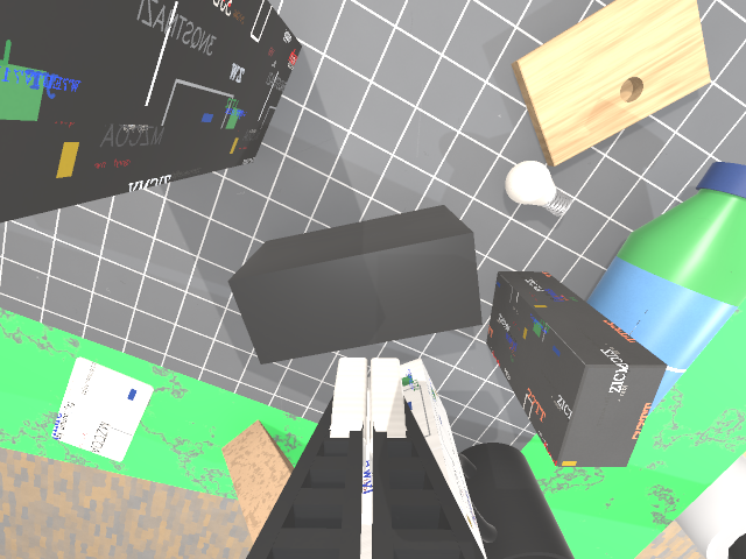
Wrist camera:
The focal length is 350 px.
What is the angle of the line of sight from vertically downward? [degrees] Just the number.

23

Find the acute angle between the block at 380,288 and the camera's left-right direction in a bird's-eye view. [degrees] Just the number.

12

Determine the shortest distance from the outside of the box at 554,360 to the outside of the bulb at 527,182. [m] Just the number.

0.038

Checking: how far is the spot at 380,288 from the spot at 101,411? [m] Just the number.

0.248

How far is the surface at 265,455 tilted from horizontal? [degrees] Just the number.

90

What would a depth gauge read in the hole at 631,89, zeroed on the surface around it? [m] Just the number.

0.007

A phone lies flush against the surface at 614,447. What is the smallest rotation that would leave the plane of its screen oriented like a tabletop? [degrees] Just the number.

0

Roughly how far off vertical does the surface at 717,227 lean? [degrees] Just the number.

43

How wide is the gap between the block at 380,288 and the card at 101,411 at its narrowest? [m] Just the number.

0.122

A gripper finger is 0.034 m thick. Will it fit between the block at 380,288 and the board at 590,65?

Yes.

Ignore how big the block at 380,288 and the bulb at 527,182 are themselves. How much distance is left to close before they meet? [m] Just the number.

0.033

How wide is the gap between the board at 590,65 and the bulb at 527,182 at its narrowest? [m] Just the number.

0.005

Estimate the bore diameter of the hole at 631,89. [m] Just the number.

0.011

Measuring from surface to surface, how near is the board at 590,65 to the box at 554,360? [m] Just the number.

0.064

